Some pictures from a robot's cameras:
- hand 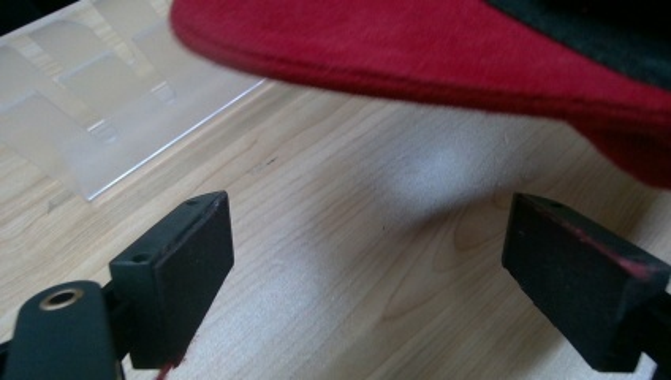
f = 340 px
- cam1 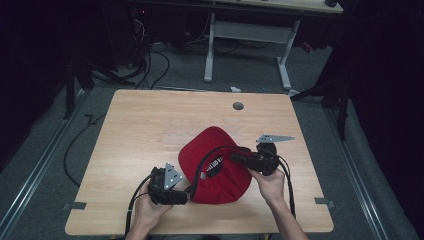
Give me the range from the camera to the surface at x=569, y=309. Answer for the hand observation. It's roughly 3.0 in from the lens.
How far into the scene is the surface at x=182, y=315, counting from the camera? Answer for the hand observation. Roughly 2.9 in from the viewpoint.
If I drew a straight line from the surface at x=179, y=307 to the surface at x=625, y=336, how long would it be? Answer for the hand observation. My estimate is 3.5 in.
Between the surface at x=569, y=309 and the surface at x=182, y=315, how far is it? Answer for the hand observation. Somewhere around 3.4 in.
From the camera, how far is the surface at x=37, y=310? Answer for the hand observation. It's 2.2 in away.
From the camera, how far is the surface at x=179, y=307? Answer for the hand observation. I'd say 2.8 in.
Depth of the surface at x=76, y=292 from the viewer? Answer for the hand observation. I'd estimate 2.4 in.
